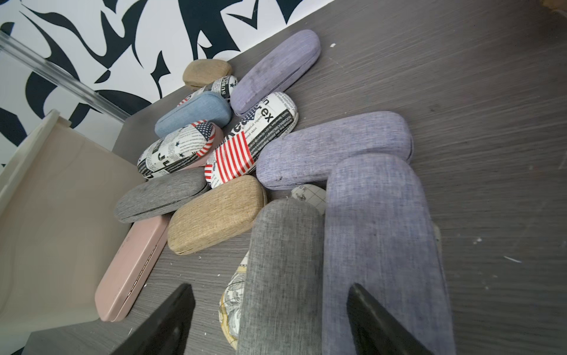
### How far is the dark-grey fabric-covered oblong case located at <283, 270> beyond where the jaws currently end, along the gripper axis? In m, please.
About 0.035 m along the axis.

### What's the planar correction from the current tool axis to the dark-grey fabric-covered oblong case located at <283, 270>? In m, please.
Move the gripper 0.006 m right and 0.027 m down.

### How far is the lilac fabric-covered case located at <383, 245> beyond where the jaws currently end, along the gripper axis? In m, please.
About 0.025 m along the axis.

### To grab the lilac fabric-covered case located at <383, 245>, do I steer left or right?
Right, as far as I can tell.

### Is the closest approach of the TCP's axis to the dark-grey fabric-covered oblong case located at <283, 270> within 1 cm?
no

